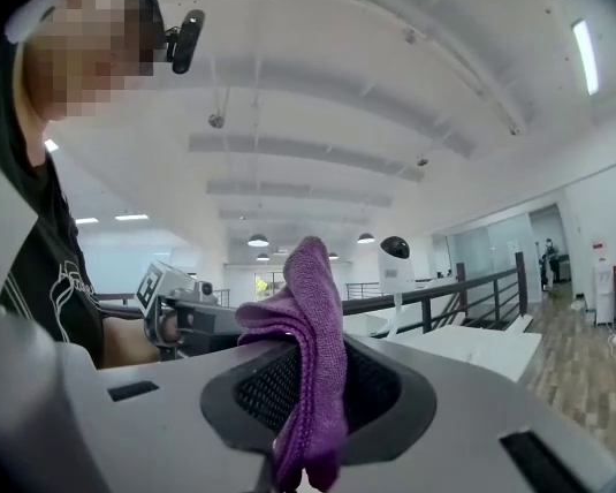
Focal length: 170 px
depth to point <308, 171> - 4.28 meters
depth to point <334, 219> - 6.56 meters
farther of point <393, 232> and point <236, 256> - point <236, 256>
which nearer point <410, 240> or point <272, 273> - point <410, 240>
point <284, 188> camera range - 4.96 meters
